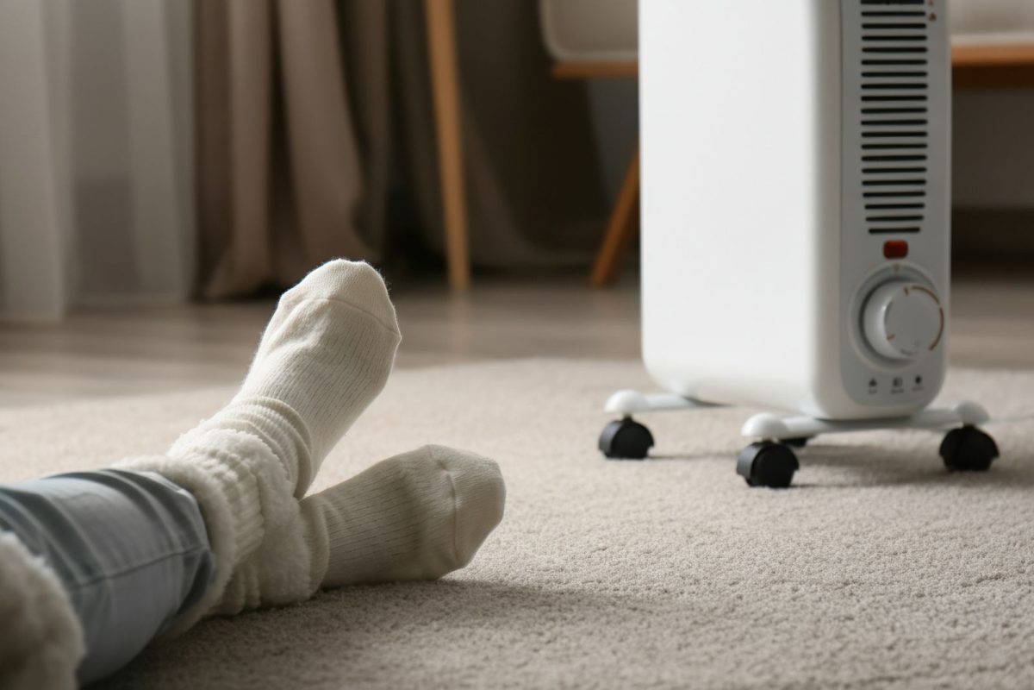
How long would the heater base be if I held it up to a ruler (meters)? Roughly is fine.

0.3 metres

To grasp the sock cuff at (223, 498), what opening width is needed (meters)? Roughly is fine.

0.1 metres

Out of the sock cuff at (223, 498) and the heater base, which is closer in?

the sock cuff

Which one's nearer, the knitted sock at (283, 413) or the wooden chair leg at (619, 228)?

the knitted sock

Before the grasp: does the heater control knob fit within a 0.086 metres grip aperture? (Y/N)

Y

